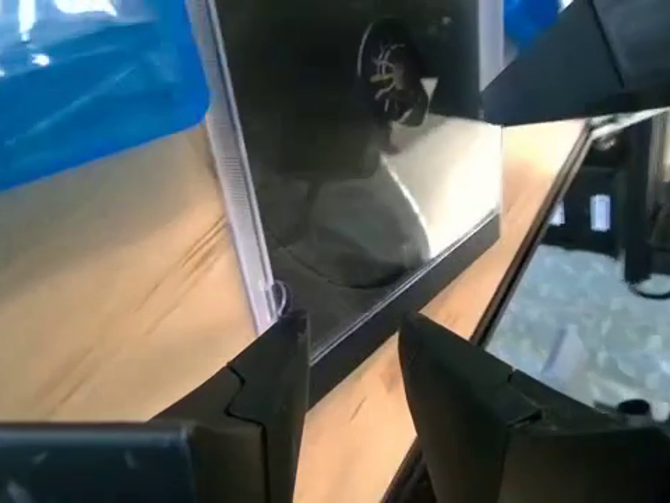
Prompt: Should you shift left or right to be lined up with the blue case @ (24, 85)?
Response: Left.

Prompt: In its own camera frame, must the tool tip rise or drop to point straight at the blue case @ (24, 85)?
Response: Up.

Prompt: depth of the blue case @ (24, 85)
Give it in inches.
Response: 2.7 inches.

